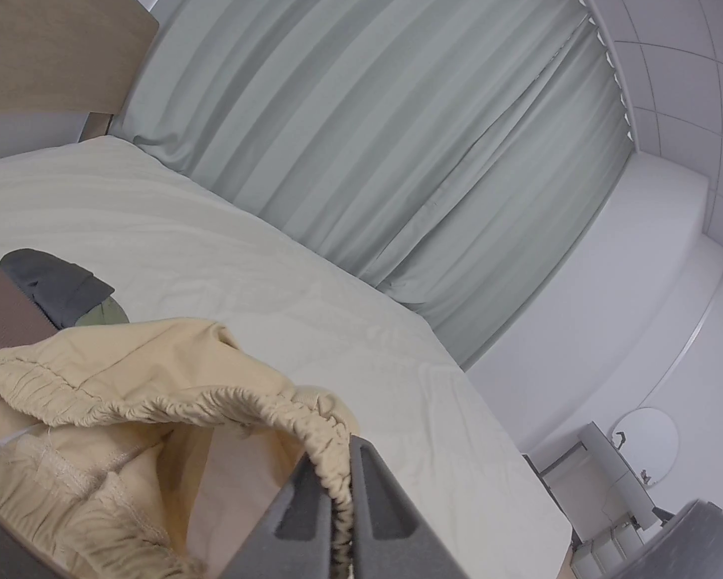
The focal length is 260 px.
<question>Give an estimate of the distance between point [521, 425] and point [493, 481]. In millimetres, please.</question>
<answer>1556 millimetres</answer>
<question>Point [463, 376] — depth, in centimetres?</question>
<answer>127.2 centimetres</answer>
